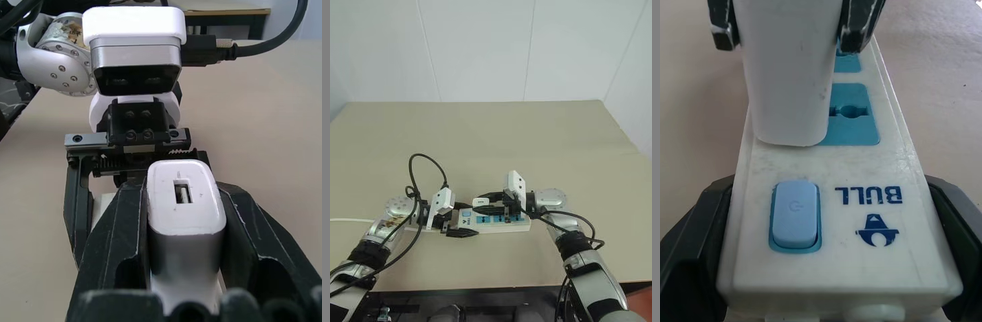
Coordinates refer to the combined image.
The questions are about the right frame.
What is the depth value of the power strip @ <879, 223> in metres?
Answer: From where the picture was taken, the power strip @ <879, 223> is about 0.071 metres away.
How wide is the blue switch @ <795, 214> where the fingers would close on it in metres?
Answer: The width of the blue switch @ <795, 214> is 0.012 metres.
